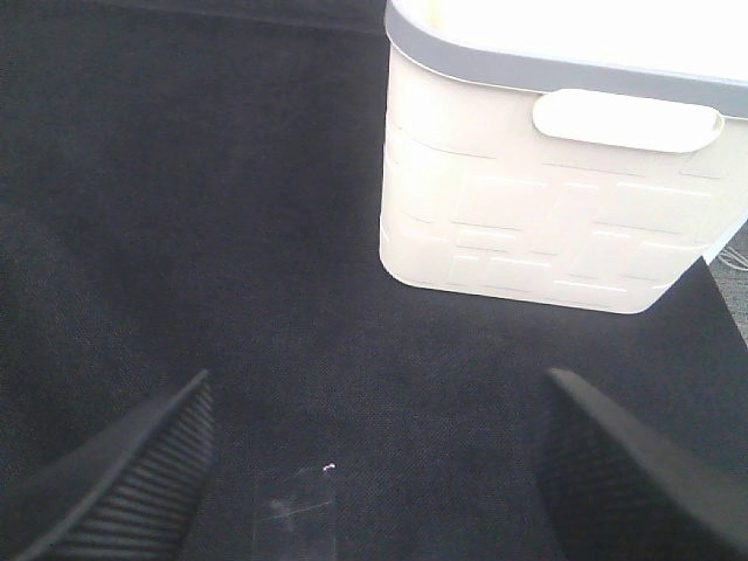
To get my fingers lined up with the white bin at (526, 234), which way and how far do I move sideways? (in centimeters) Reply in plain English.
10 centimeters to the right to line up with the white bin.
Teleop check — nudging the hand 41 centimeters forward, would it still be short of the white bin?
no
